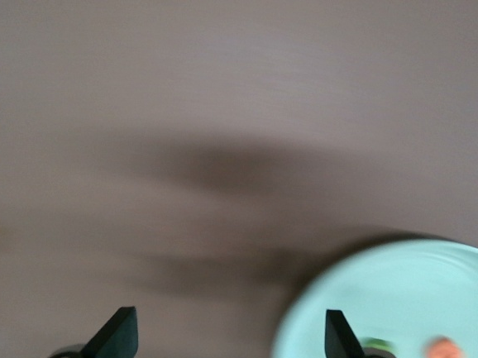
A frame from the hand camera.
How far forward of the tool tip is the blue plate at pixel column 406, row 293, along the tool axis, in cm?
7.2 centimetres along the approach axis.
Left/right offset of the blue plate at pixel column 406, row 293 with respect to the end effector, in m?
Just about 0.125 metres right.
